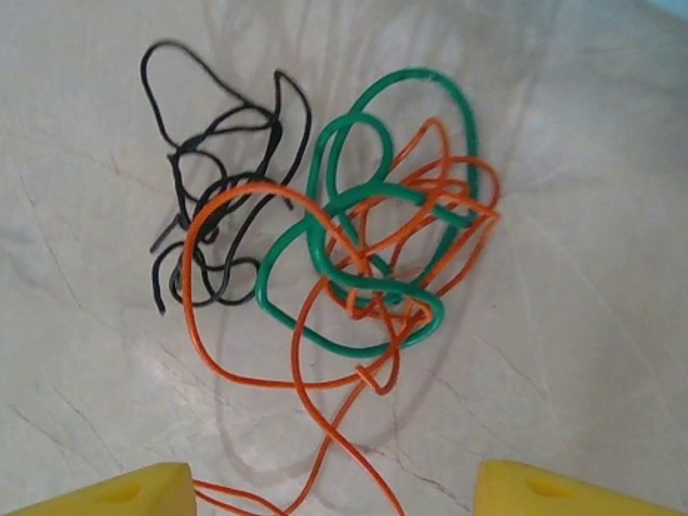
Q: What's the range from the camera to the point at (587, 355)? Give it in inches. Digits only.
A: 6.1
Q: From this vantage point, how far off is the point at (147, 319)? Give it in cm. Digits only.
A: 19.5
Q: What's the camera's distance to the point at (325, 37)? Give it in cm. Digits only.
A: 18.0
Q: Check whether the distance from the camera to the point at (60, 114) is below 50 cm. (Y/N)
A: Y
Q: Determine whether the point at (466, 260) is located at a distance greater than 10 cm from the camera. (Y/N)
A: Y
